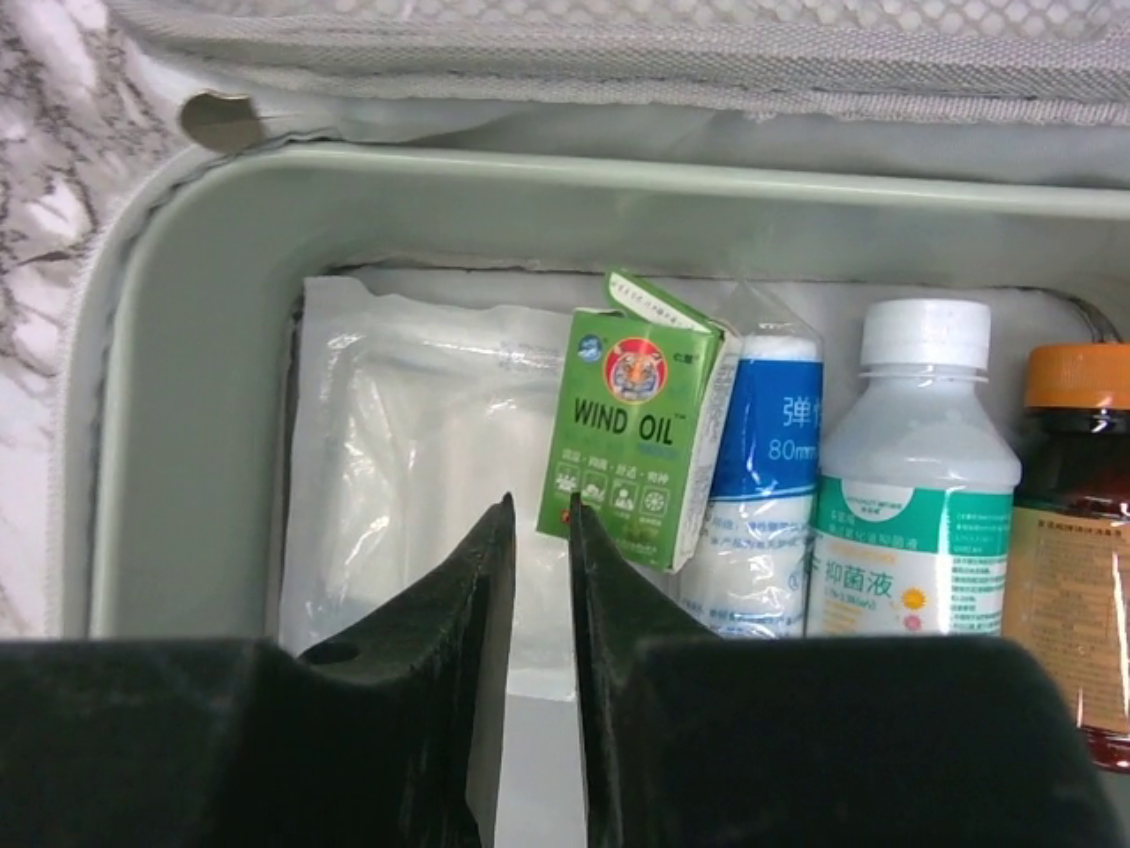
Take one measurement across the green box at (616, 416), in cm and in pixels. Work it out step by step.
True span ≈ 4.0 cm
Edge pixels: (558, 404), (719, 438)
Span in the image = √((719 - 558)² + (438 - 404)²) = 165 px
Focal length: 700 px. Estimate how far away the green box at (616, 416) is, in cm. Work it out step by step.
Depth = focal length × true span / span in the image = 700 × 4.0 / 165 = 17.0 cm
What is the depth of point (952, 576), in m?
0.154
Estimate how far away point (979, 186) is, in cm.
12.5
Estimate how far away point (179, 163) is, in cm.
12.1
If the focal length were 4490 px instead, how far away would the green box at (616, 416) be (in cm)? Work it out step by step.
Depth = focal length × true span / span in the image = 4490 × 4.0 / 165 = 108.8 cm
